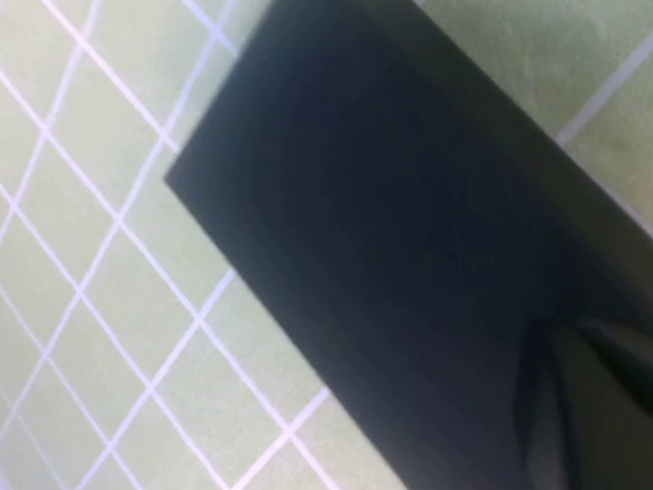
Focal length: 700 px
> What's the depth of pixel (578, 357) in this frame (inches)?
4.0 in
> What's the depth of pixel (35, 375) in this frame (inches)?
11.6 in
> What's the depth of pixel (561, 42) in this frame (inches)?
6.3 in
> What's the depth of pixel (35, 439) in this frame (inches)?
11.9 in
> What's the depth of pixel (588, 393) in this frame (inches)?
3.6 in
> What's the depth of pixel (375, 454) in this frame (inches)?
7.9 in
